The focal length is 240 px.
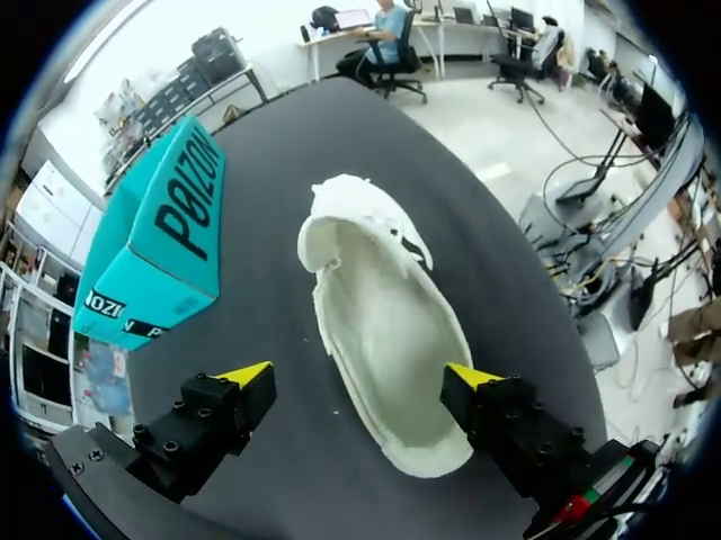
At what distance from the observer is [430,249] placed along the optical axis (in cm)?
25.5

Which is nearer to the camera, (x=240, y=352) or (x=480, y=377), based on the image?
(x=480, y=377)

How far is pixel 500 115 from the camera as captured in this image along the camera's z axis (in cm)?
149.5

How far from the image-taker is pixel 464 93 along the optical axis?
1.71 m

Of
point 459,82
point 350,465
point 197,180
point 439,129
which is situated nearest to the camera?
point 350,465

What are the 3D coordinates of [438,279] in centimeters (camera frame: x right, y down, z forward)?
(8.1, 0.3, 23.9)

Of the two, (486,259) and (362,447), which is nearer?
(362,447)

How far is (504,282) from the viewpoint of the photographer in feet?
0.73

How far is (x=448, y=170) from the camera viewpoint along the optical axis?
0.30 meters

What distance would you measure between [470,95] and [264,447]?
2.79 m

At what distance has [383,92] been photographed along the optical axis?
1.78 metres

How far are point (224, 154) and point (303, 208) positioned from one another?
0.36 meters

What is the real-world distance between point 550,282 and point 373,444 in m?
0.26

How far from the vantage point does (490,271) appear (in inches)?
9.08

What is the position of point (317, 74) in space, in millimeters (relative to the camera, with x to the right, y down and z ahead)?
(-465, -2129, 1806)

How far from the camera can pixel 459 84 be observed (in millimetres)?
1811

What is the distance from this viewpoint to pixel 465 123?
149.0cm

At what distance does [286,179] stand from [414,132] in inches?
9.18

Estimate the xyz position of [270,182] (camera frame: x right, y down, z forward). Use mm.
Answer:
(-153, -159, 362)

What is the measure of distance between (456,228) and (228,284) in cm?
30.4

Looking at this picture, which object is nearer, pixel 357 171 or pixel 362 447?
pixel 362 447

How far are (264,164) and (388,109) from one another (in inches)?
10.83

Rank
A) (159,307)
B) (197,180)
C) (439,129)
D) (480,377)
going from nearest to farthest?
(480,377) < (159,307) < (197,180) < (439,129)
